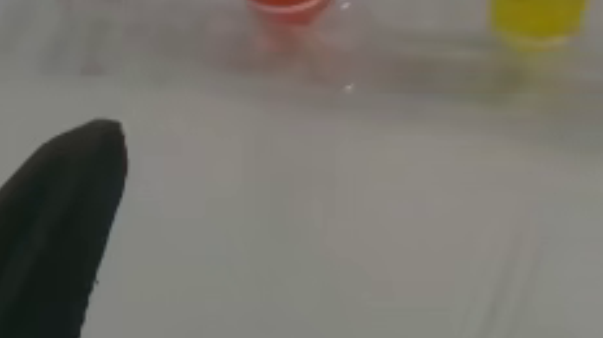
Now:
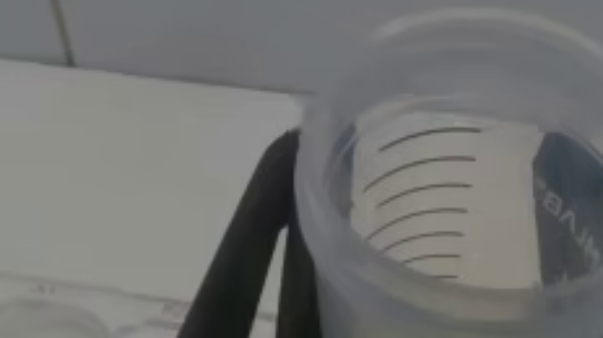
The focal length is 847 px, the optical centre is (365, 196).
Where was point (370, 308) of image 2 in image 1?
moved
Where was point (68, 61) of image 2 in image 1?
out of view
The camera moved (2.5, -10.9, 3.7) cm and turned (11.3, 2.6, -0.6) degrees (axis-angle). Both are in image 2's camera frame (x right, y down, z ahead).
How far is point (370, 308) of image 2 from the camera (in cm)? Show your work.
Same point in image 1: it moved, so can't triangulate
Estimated depth ≈ 8.4 cm
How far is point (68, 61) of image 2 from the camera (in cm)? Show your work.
Same point in image 1: out of view, so can't triangulate
Estimated depth ≈ 41.9 cm
